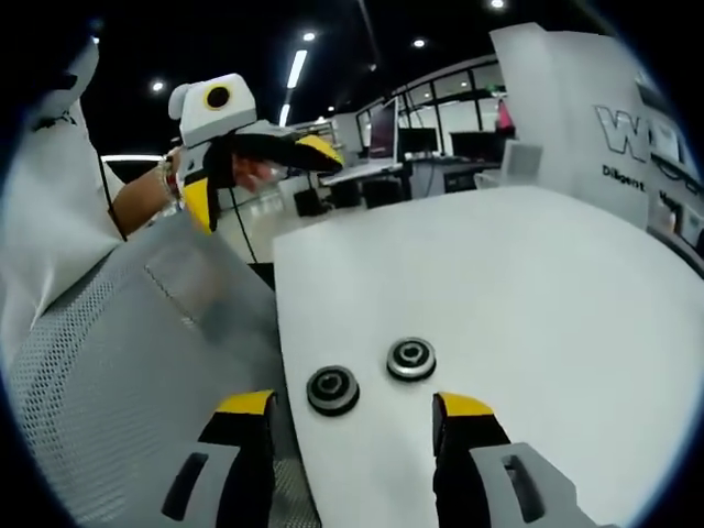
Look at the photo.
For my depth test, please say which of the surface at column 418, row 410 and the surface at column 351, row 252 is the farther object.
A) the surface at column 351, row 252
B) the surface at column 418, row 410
A) the surface at column 351, row 252

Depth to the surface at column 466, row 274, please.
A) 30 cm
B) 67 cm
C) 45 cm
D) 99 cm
A) 30 cm

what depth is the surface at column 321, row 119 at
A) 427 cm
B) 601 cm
A) 427 cm

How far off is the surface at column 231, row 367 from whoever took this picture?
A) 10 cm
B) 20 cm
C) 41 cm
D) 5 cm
B) 20 cm

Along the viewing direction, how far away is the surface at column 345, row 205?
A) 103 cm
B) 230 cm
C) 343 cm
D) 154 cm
C) 343 cm

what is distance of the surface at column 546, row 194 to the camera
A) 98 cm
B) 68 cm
B) 68 cm

